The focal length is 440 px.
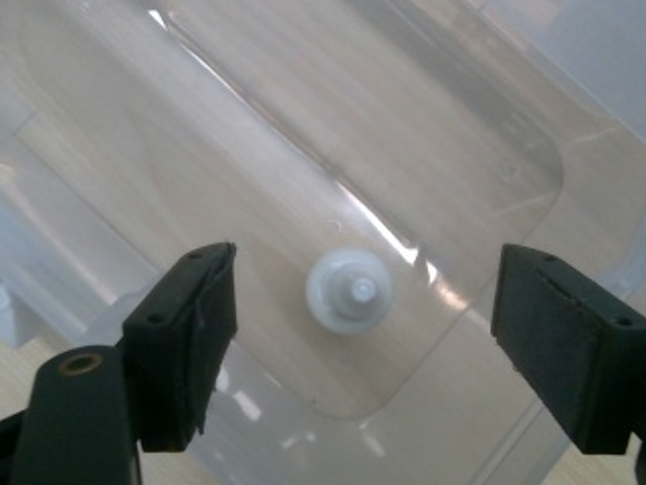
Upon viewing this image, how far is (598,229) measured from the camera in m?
0.213

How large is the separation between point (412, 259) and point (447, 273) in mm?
18

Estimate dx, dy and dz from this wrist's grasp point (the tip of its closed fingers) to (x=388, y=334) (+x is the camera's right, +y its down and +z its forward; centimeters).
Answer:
(2.1, 3.6, 9.0)

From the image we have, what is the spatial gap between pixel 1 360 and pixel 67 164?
0.093m

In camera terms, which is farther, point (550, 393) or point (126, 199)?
point (126, 199)

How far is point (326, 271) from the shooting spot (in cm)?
20.2

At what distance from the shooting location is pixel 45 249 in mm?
200

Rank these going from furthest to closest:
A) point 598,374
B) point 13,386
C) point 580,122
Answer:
point 580,122
point 13,386
point 598,374

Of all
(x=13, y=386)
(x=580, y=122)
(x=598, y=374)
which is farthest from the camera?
(x=580, y=122)

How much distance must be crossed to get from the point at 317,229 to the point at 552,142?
0.405 ft

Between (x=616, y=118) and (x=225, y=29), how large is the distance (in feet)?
0.653

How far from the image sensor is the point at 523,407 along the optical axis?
203mm

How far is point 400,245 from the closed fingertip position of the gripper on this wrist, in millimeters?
99

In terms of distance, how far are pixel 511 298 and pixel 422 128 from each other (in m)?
0.133

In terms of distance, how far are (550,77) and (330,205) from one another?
12.8 centimetres

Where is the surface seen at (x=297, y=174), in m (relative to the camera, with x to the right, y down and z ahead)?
(-0.012, -0.032, 0.208)

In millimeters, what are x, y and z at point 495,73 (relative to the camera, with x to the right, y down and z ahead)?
(86, -84, 217)

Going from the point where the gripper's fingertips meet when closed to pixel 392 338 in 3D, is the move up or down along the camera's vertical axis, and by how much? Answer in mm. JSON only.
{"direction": "down", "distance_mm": 38}

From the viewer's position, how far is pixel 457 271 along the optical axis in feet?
0.680

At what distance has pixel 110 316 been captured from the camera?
0.198 metres

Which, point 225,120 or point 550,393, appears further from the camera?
point 225,120

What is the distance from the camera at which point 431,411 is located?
0.201m

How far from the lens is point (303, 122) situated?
0.210 metres

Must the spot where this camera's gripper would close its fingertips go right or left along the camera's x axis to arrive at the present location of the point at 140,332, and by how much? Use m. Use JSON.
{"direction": "left", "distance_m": 0.038}

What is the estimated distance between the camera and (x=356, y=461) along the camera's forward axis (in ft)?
0.646

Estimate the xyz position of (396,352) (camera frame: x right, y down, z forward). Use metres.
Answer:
(0.034, 0.051, 0.202)
